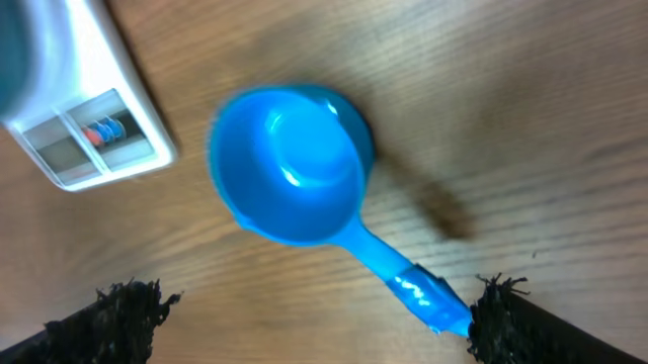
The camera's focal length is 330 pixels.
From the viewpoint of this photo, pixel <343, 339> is 28 cm away.
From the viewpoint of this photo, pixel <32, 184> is 35 cm away.
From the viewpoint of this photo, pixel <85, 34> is 22 cm away.
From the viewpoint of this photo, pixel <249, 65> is 21 cm away.
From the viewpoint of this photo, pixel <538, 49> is 15 cm away.
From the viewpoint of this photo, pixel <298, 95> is 16 cm away.
